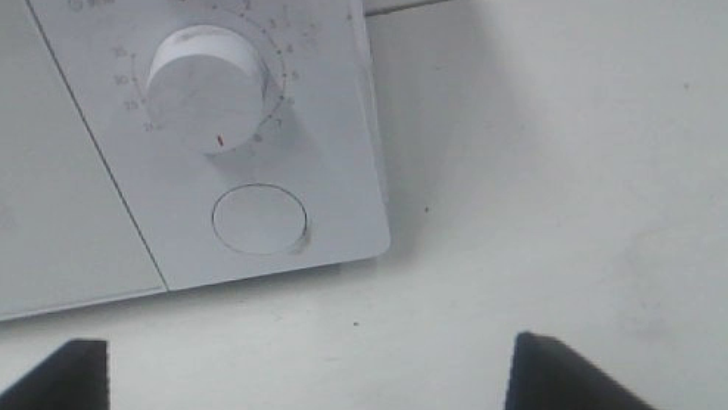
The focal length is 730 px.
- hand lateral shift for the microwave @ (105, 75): Left: 2.5 in
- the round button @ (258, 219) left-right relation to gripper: Left
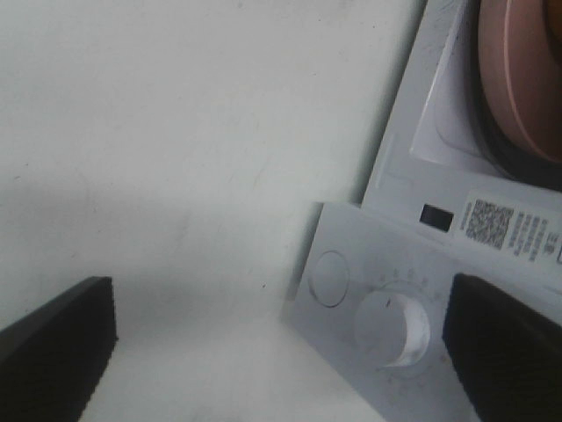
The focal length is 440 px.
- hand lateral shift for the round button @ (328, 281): Right: 1.4 in
